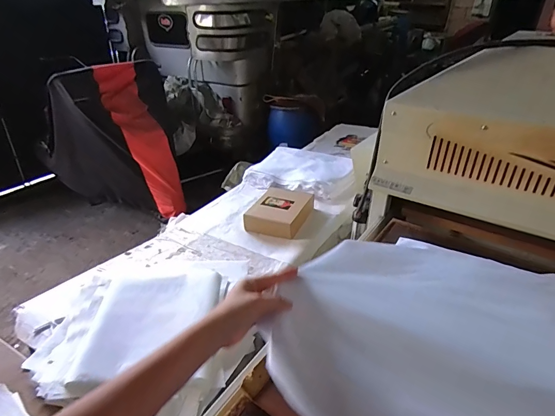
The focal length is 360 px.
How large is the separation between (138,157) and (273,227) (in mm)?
1669

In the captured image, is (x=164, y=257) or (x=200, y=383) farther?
(x=164, y=257)

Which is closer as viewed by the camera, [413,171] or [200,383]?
[200,383]

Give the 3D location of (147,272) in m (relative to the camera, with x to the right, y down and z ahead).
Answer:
(-0.410, 0.203, 1.140)

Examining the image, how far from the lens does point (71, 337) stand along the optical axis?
0.905 m

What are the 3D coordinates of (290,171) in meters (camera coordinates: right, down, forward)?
(0.063, -0.180, 1.810)

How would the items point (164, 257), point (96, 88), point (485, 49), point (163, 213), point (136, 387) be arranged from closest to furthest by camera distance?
1. point (136, 387)
2. point (485, 49)
3. point (164, 257)
4. point (96, 88)
5. point (163, 213)

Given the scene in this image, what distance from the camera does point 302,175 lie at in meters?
1.760

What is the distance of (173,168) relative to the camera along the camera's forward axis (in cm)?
275.7

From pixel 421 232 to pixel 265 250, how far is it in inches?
22.29

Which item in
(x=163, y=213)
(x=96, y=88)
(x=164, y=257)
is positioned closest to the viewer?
(x=164, y=257)

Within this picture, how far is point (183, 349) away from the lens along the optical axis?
0.401m

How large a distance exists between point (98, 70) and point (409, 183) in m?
2.323

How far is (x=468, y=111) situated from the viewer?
0.913 metres

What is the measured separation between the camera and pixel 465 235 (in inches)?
42.34

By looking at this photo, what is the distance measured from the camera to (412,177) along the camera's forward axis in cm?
102.8

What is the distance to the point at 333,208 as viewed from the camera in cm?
162.6

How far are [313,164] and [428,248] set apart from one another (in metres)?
1.119

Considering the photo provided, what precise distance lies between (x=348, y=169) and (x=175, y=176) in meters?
1.510

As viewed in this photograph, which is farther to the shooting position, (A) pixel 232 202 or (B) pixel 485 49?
(A) pixel 232 202

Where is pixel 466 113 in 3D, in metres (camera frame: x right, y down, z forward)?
(0.474, -0.235, 0.909)

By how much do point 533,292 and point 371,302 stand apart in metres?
0.333

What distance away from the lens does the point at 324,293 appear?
0.528 meters
